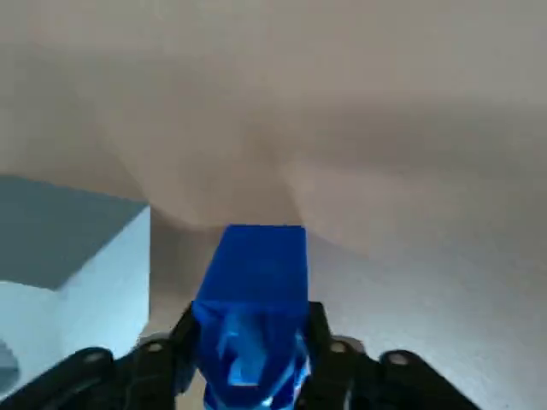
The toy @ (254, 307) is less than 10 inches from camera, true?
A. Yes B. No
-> A.
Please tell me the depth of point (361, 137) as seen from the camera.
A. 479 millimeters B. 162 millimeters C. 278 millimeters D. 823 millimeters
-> B.
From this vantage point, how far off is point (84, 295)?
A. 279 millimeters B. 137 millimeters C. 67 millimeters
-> B.
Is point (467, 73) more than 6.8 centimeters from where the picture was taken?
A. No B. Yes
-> B.
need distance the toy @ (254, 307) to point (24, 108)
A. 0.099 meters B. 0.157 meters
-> B.
